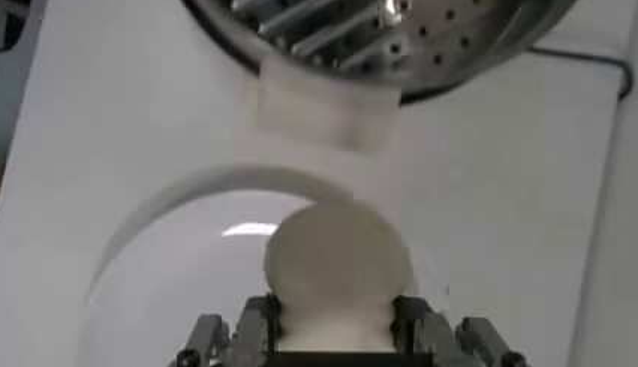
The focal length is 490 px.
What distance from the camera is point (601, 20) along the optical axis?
0.537 m

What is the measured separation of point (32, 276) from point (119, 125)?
16.1cm

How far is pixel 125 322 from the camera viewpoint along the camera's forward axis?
17.28 inches

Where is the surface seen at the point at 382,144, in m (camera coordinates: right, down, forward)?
(0.064, -0.039, 0.500)

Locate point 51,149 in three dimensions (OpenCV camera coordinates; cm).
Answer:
(-24.9, -3.2, 45.0)

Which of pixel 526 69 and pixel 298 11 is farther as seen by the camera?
pixel 526 69

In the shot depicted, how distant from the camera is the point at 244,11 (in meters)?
0.332

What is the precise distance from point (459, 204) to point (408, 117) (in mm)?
104

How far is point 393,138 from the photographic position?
0.502 metres

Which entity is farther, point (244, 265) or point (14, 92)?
point (14, 92)

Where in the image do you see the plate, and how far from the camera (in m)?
(172, 318), 0.454 m

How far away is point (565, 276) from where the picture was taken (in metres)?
0.525

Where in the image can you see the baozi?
(336, 274)

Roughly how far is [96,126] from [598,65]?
0.524 m

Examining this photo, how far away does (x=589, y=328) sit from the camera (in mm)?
524

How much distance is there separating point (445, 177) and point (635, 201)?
21.6 centimetres

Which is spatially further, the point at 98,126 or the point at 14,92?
the point at 14,92

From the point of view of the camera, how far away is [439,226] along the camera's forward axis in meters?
0.506

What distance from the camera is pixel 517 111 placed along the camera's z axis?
52.1 cm
